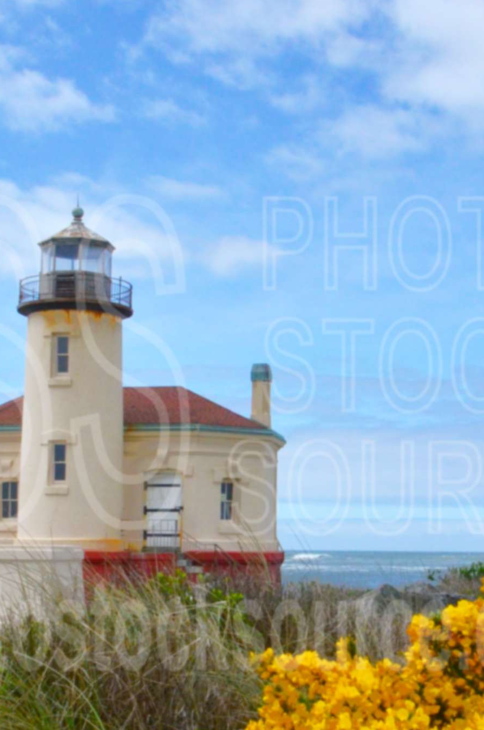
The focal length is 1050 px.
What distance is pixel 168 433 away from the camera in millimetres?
22008

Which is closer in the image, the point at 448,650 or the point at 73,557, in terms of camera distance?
the point at 448,650

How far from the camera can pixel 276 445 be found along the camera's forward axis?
23.9 meters

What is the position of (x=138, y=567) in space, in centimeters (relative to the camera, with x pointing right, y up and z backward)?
(-195, -383, -1947)

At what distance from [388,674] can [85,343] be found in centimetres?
1816

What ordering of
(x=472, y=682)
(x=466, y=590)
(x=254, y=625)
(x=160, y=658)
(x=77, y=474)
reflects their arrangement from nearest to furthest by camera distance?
(x=472, y=682) < (x=160, y=658) < (x=254, y=625) < (x=466, y=590) < (x=77, y=474)

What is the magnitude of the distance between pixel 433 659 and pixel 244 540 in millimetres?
19000

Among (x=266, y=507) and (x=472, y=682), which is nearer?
(x=472, y=682)

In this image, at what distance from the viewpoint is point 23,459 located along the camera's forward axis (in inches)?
818

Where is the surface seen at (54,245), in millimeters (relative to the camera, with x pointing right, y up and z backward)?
(-3733, 2347, -21131)

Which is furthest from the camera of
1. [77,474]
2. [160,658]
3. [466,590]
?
[77,474]

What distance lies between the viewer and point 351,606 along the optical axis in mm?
9007

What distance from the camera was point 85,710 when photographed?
17.3 feet

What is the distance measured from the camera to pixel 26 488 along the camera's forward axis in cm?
2063

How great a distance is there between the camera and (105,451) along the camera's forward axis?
823 inches

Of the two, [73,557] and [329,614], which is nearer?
[329,614]

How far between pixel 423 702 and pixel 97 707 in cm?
266

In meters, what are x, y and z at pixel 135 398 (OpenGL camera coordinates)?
(-2.40, -0.79, -23.67)

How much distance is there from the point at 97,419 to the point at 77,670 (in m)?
15.4

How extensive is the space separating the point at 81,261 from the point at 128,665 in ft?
53.8

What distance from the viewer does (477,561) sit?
912 inches

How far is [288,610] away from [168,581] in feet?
4.32

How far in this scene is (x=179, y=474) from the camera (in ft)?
71.8
